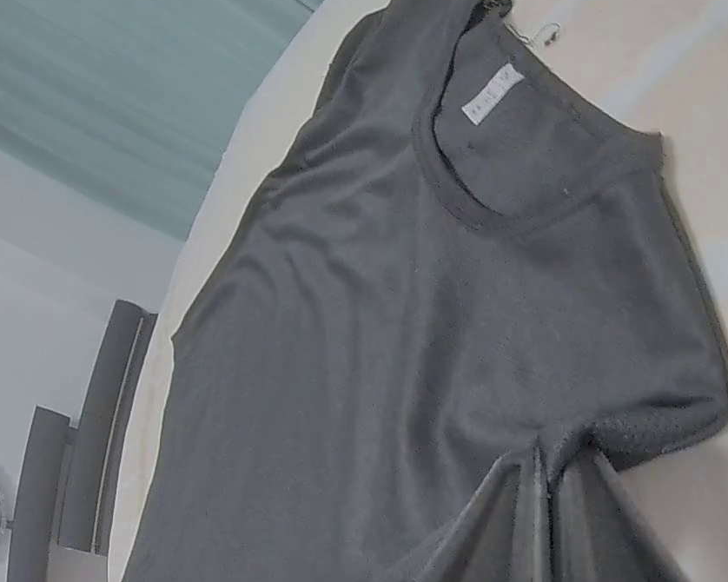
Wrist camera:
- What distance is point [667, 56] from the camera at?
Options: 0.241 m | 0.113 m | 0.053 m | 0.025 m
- 0.113 m
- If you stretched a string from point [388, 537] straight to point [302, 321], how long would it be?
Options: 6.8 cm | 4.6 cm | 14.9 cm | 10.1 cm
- 14.9 cm
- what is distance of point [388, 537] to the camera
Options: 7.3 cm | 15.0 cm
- 15.0 cm
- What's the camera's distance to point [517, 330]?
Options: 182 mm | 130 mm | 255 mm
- 130 mm
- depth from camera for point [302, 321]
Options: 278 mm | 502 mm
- 278 mm
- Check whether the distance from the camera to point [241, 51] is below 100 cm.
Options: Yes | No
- No
